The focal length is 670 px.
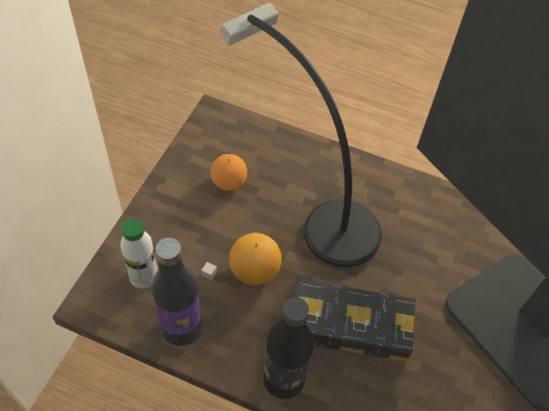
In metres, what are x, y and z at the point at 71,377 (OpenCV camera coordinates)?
(-0.540, 0.458, 1.751)

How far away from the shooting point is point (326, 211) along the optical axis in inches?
43.57

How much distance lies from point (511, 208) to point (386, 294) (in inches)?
8.62

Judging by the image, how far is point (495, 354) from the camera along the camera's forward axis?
38.72 inches

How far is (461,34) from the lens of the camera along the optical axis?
85.6cm

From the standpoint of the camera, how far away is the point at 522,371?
0.970 meters

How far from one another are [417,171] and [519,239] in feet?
0.949

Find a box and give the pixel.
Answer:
[359,319]

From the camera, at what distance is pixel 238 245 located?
1.004 metres

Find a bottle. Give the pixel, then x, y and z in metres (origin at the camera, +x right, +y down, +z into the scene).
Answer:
[138,254], at (-0.195, 0.070, 0.947)

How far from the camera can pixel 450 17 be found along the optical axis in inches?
104.77

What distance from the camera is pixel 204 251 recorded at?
1.072 metres

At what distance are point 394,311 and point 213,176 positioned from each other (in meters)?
0.371

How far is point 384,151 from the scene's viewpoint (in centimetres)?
225.0

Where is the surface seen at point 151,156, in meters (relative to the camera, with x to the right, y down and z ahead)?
(-0.403, -0.159, 2.190)

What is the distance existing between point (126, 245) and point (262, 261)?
20.0 cm
